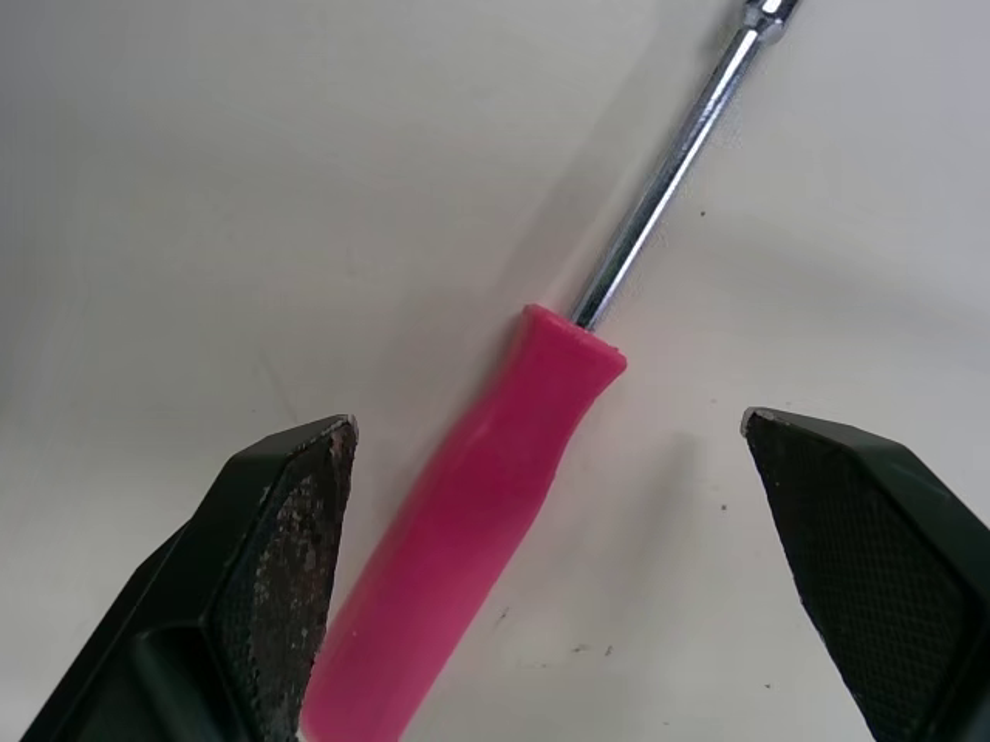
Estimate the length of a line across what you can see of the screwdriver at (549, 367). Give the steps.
Real size ≈ 1.7 cm
Opposite edges: (514, 346), (596, 396)
Size in pixels = sqrt((596 - 514)^2 + (396 - 346)^2) = 96 px
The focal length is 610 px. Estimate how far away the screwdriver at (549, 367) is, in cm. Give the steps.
Distance = focal length * real size / size in pixels = 610 * 1.7 / 96 = 10.8 cm
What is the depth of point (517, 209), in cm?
10.4
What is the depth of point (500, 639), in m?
0.121
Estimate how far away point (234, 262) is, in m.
0.101
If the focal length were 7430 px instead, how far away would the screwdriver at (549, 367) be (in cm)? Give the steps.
Distance = focal length * real size / size in pixels = 7430 * 1.7 / 96 = 131.6 cm
